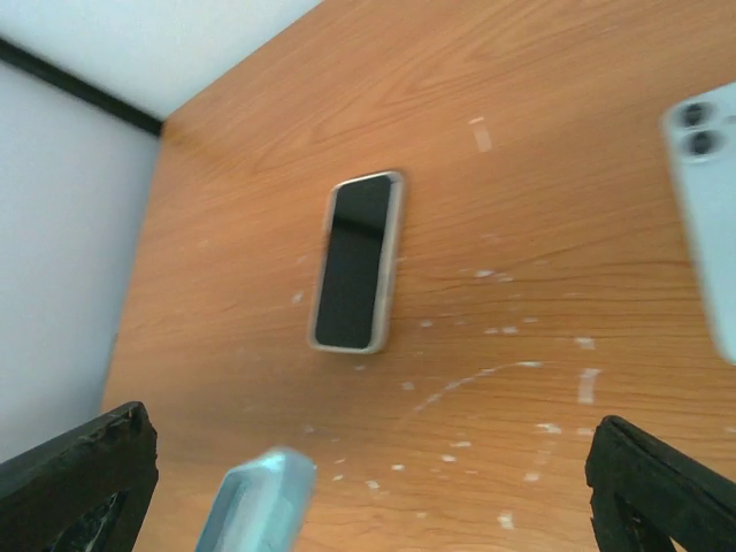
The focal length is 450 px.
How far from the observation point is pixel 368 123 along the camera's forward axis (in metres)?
0.43

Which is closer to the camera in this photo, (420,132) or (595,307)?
(595,307)

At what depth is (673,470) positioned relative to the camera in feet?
0.22

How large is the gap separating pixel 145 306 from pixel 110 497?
0.64 m

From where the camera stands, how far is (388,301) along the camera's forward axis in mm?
348

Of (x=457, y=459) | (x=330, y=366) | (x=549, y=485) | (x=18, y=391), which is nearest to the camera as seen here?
(x=549, y=485)

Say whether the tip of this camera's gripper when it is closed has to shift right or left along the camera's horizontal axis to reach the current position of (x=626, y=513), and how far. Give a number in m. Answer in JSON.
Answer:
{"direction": "right", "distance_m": 0.046}

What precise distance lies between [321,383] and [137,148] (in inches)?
26.77

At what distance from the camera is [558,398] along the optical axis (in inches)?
10.06

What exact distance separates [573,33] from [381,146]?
0.17 m

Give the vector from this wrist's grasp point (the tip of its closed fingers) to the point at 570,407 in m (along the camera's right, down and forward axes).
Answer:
(0.112, 0.042, 0.154)

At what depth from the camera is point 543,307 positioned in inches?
10.83

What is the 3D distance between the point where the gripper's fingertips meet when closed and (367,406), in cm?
25.6

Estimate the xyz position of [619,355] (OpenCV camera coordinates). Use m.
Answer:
(0.136, 0.044, 0.241)

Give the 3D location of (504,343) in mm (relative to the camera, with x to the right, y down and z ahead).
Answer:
(87, 44, 286)

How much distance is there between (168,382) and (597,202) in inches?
19.89

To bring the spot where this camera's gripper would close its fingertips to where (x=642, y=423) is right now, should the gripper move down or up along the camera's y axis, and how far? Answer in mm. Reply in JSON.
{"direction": "down", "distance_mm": 44}

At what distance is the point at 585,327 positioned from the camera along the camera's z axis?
0.26m

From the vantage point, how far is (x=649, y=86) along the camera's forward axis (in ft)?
0.88

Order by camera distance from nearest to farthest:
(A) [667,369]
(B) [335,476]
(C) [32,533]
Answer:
(C) [32,533], (A) [667,369], (B) [335,476]

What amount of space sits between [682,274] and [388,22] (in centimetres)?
36.8

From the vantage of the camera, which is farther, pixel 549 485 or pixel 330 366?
pixel 330 366

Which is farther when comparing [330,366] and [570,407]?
[330,366]

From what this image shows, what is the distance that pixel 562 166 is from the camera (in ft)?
0.95

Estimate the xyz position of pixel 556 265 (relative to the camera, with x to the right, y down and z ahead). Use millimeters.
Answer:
(116, -5, 277)

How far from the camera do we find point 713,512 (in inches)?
2.36

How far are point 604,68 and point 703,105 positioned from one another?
7.2 centimetres
